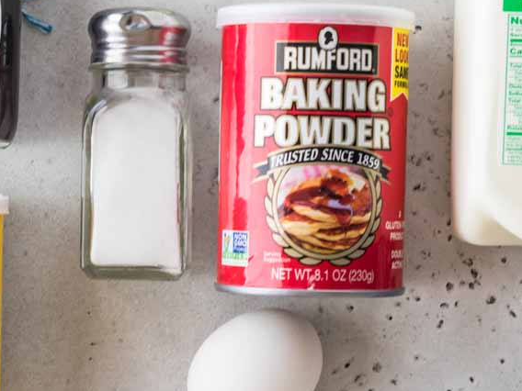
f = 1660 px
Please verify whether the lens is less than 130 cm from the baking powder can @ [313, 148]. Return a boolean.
True
